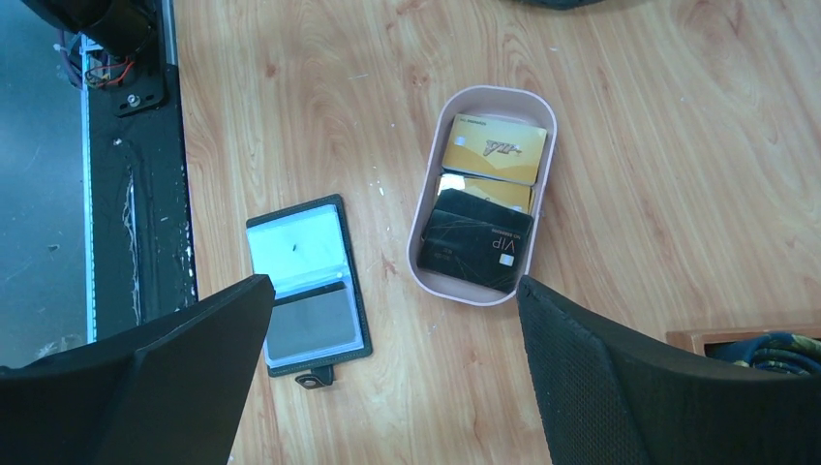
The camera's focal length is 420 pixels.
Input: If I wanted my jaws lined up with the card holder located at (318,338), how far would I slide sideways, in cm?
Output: Left 7.6 cm.
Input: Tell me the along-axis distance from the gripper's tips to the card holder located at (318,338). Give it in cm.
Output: Roughly 9.0 cm.
